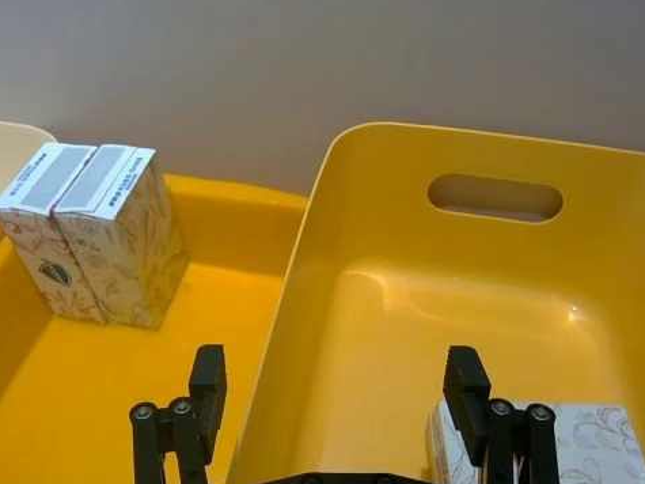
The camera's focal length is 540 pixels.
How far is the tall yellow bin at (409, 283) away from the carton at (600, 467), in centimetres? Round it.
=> ~16 cm
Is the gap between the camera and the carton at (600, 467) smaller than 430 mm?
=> yes
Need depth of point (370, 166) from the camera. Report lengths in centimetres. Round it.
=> ~33 cm
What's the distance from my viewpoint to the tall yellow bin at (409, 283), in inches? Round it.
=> ~15 in
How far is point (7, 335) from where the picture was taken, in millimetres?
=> ~301 mm
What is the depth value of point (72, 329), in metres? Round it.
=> ~0.34 m
